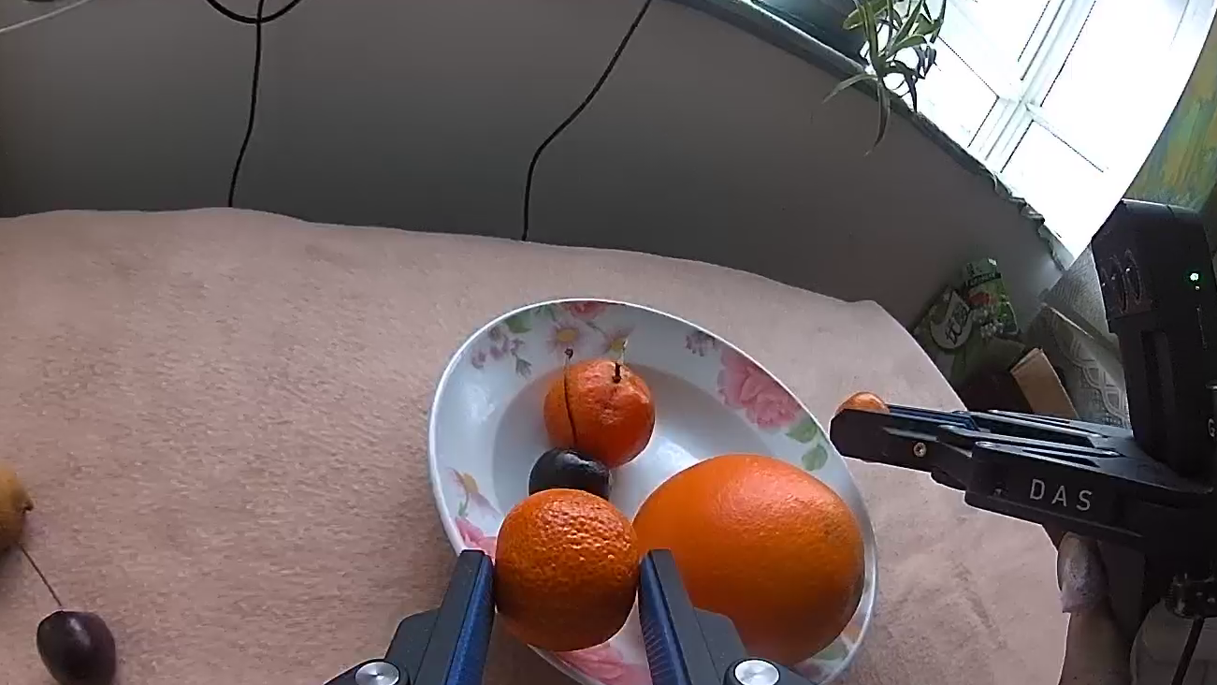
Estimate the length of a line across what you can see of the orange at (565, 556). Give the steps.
True size ≈ 3.6 cm
Edge pixels: (557, 653), (572, 489)
Size in pixels = √((572 - 557)² + (653 - 489)²) = 165 px
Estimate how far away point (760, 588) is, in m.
0.133
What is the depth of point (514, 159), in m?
0.421
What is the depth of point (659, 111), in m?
0.424
